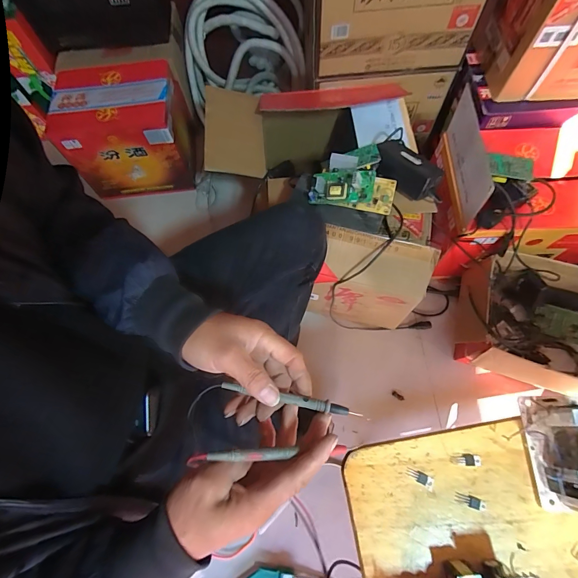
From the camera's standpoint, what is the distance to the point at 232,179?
115.7cm

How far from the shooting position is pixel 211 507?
284 mm

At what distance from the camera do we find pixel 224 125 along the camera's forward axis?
2.808 ft

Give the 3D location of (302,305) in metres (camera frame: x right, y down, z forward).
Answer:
(0.029, 0.034, 0.727)

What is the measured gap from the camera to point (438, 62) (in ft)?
2.918

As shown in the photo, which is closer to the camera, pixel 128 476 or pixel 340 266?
pixel 128 476

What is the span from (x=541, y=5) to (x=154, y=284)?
895mm

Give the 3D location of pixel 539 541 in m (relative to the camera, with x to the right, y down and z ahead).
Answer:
(0.246, 0.248, 0.344)

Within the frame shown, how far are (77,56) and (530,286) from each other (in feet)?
4.614

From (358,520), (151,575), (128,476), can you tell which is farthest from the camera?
(128,476)

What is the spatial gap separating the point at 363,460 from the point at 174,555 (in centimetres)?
19.9

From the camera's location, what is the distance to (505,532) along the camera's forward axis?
348mm

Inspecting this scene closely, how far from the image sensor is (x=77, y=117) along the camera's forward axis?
0.923m

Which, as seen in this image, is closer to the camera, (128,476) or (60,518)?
(60,518)

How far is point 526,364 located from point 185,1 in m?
1.362

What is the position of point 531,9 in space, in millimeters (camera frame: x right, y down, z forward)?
(490, -566, 708)

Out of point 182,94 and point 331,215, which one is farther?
point 182,94

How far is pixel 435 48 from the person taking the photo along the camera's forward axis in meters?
0.860

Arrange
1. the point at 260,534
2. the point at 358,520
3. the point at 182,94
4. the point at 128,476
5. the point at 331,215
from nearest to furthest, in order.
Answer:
the point at 358,520 < the point at 128,476 < the point at 331,215 < the point at 260,534 < the point at 182,94

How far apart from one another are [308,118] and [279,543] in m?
1.112

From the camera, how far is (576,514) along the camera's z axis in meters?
0.349

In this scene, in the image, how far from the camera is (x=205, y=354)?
330 millimetres

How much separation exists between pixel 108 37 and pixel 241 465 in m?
1.185
